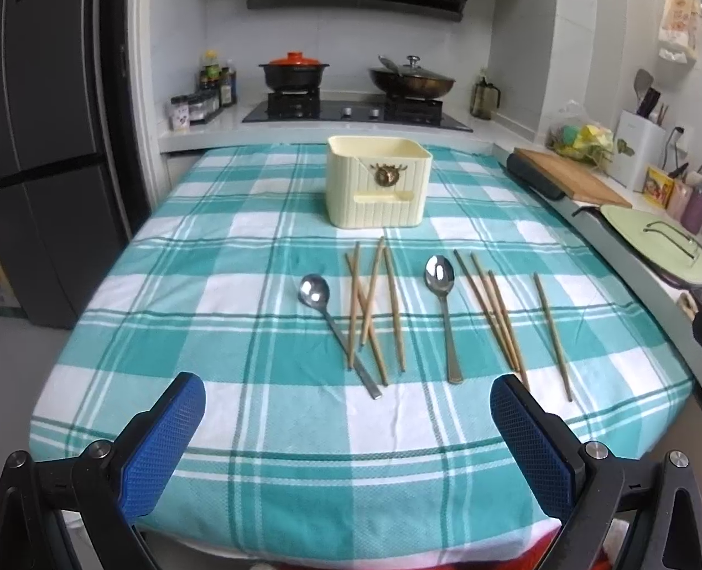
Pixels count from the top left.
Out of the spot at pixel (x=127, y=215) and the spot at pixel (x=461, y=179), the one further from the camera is the spot at pixel (x=127, y=215).
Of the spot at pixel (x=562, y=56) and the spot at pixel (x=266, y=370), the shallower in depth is the spot at pixel (x=266, y=370).
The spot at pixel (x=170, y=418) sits eighty-four millimetres from the camera.
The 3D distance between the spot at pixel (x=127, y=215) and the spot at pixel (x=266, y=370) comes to eight hundred ninety-three millimetres.
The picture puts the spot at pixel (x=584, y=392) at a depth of three hundred four millimetres.
